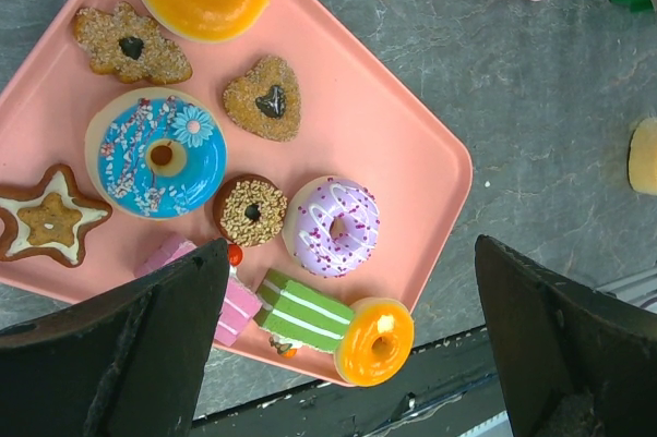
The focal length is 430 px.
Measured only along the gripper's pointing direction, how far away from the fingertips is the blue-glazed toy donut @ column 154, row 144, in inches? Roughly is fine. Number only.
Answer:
3
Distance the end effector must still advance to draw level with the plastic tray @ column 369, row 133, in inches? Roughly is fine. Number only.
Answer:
6
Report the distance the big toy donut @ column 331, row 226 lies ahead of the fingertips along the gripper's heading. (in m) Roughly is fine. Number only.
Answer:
0.09
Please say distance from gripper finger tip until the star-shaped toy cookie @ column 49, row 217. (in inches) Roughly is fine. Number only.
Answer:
6
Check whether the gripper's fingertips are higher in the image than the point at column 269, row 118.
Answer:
no
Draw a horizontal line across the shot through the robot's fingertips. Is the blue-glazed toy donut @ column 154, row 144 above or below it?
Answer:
above
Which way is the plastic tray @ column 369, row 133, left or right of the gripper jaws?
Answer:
right
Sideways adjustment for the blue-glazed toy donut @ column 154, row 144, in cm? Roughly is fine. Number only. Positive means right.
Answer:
-10
